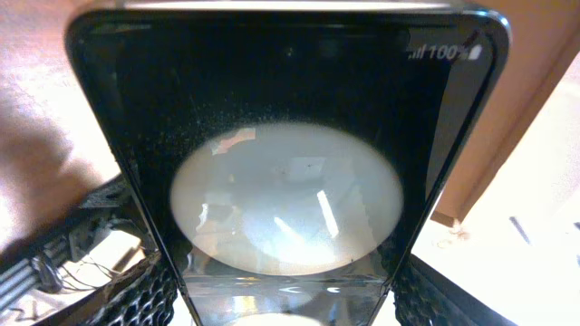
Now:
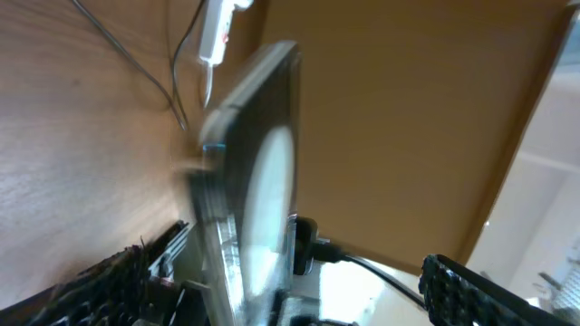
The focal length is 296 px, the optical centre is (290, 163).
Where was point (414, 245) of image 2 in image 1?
hidden
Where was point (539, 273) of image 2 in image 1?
[575, 223]
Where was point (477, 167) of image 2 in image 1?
[502, 103]
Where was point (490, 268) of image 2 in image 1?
[520, 214]
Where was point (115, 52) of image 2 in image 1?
out of view
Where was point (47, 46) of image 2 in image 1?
out of view
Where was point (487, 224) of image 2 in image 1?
[503, 167]
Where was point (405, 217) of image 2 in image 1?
hidden
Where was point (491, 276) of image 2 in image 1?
[520, 222]
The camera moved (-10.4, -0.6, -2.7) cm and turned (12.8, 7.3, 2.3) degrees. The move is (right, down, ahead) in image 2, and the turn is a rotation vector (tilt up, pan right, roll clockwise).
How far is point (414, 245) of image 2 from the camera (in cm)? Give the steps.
In image 1: hidden, so can't triangulate
Depth ≈ 90.6 cm
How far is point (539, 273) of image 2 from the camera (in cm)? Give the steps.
In image 1: (575, 223)
Lens distortion: small
With the camera's turn undone = (575, 223) rotated by (-12.8, -7.3, -2.3) degrees = (528, 275)
Disparity in x = 528 - 539 = -11 px
Pixels from centre = 528 - 290 = 238 px
Depth = (focal length * move right - pixels from centre * move ahead) / disparity = (296 * (-10.4) - 238 * (-2.7)) / (-11) = (-3078.4 - (-642.6)) / (-11) = -2435.8 / (-11) = 221.4 cm
